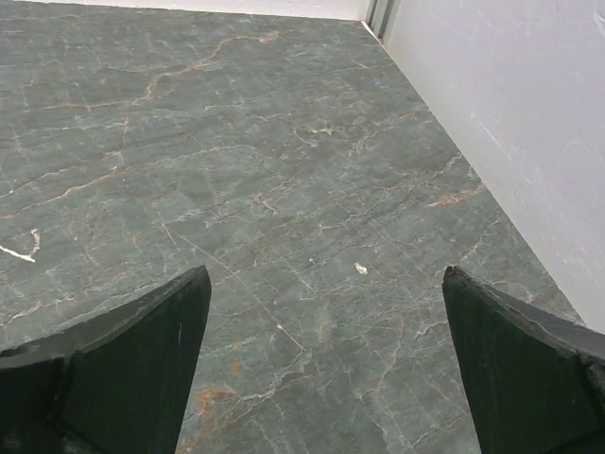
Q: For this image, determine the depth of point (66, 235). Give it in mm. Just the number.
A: 265
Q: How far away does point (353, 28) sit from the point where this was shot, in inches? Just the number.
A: 20.3
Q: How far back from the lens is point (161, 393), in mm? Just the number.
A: 109
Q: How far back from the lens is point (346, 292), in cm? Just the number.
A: 26.5
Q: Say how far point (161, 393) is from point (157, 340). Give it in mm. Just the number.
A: 15
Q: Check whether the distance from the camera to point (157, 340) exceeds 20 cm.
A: No.
